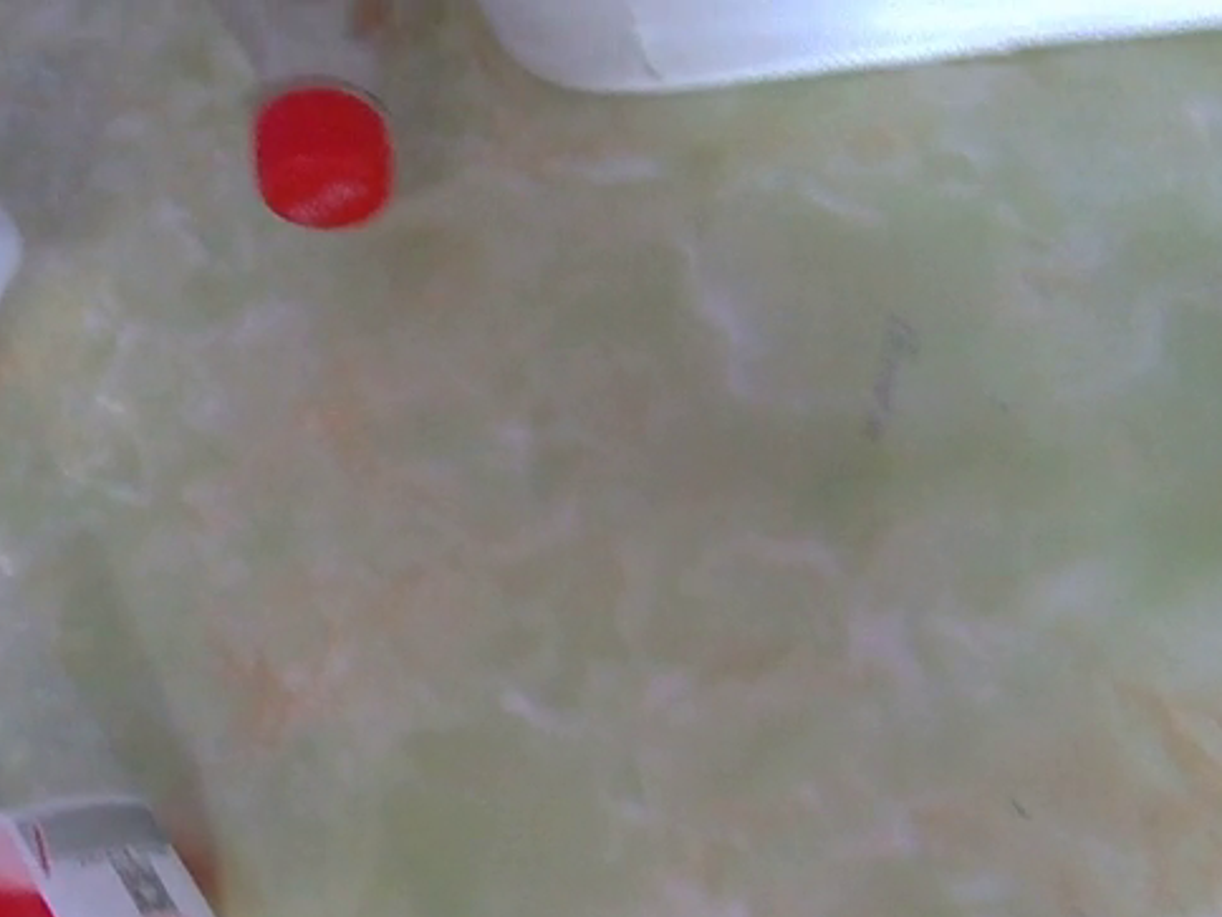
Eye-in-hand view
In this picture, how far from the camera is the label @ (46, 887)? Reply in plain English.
The label @ (46, 887) has a depth from the camera of 19.3 cm.
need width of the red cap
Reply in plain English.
For the red cap, the width is 2.9 cm.
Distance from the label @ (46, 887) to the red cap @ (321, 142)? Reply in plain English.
The distance separating the red cap @ (321, 142) and the label @ (46, 887) is roughly 16.4 cm.
